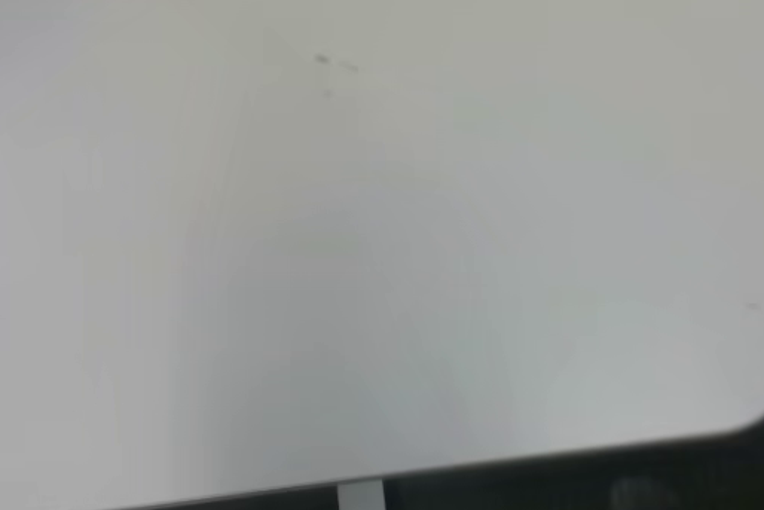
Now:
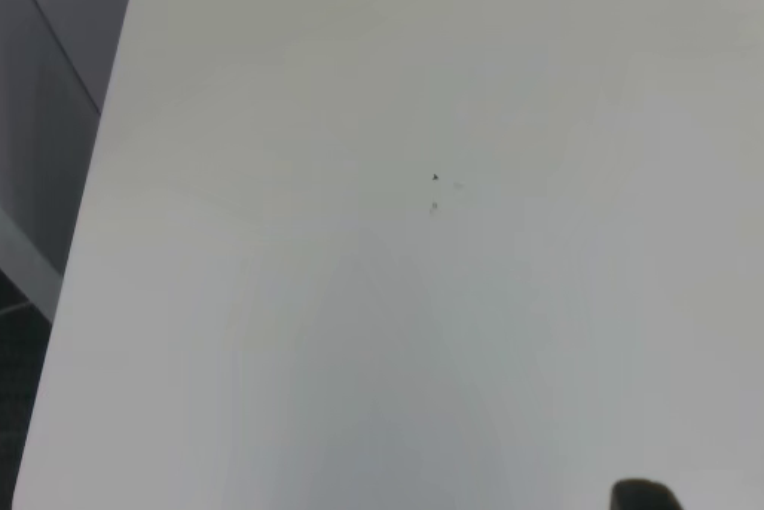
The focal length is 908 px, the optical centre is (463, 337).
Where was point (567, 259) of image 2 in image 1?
[485, 141]
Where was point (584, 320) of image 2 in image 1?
[511, 206]
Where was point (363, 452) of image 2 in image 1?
[299, 378]
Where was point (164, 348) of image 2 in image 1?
[67, 295]
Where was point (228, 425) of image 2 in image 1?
[151, 369]
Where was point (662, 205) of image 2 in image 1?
[579, 68]
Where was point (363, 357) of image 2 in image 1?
[283, 277]
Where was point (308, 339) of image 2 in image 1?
[221, 265]
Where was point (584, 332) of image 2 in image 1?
[512, 219]
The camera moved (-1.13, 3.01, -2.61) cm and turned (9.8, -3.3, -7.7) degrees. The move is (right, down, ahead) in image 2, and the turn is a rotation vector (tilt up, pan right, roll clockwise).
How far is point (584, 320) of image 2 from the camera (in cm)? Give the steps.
Same point in image 1: (511, 206)
Lens distortion: small
Corrected for the turn = (511, 206) rotated by (-9.8, 3.3, 7.7) degrees = (570, 373)
Shift in y = 373 - 320 = 53 px
Pixels from centre = 373 - 337 = 36 px
Depth = (focal length · move down - pixels from centre · move ahead) / shift = (908 · 3.01 - 36 · (-2.61)) / 53 = (2733.08 - (-93.96)) / 53 = 2827.04 / 53 = 53.3 cm
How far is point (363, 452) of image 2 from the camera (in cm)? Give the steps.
Same point in image 1: (299, 378)
Lens distortion: small
Corrected for the turn = (299, 378) rotated by (-9.8, 3.3, 7.7) degrees = (335, 516)
Shift in y = 516 - 452 = 64 px
Pixels from centre = 516 - 337 = 179 px
Depth = (focal length · move down - pixels from centre · move ahead) / shift = (908 · 3.01 - 179 · (-2.61)) / 64 = (2733.08 - (-467.19)) / 64 = 3200.27 / 64 = 50.0 cm
